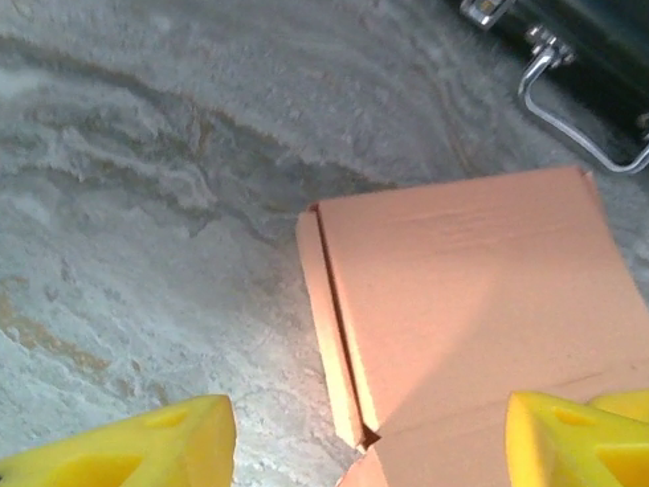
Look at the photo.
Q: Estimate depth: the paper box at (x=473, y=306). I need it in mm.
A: 222 mm
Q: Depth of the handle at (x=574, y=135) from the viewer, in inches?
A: 12.9 in
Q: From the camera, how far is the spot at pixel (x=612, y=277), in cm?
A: 24.0 cm
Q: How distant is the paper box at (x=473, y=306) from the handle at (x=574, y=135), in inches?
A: 6.8 in
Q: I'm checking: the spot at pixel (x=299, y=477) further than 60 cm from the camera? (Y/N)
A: N
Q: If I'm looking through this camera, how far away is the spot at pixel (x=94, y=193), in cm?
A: 24.4 cm
